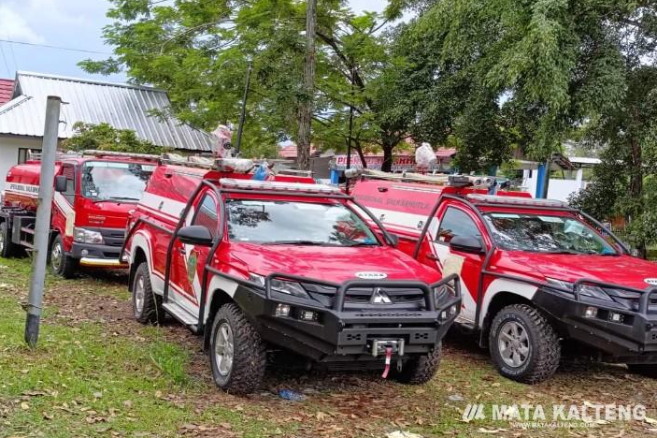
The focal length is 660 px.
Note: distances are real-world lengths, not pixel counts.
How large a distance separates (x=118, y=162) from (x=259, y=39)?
17.6 ft

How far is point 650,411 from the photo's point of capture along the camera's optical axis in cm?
596

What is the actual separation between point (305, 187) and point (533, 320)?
255 centimetres

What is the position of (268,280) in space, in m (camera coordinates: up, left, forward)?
(-0.46, 0.45, 4.99)

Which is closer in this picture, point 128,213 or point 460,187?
point 460,187

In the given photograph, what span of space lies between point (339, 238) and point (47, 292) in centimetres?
514

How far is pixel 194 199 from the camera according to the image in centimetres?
676

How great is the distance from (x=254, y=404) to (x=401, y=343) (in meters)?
1.29

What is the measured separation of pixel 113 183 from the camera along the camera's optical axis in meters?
10.8

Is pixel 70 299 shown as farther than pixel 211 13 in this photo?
No

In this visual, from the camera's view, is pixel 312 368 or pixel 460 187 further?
pixel 460 187

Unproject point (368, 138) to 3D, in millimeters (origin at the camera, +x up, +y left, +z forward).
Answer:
(2243, -1115, 18381)

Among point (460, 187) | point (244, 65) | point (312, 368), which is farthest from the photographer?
point (244, 65)

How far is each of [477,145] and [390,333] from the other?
40.6 feet

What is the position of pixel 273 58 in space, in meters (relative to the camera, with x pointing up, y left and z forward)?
(3.62, 1.25, 14.95)

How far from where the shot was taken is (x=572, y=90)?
39.3 ft

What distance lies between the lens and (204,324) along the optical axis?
592 cm

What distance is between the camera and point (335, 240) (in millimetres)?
6294

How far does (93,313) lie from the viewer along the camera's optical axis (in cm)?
826

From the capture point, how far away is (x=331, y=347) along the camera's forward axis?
486 centimetres

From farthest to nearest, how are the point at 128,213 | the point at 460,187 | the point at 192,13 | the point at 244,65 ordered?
1. the point at 192,13
2. the point at 244,65
3. the point at 128,213
4. the point at 460,187

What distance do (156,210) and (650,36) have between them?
9.53 meters

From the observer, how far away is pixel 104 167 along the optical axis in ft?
35.6
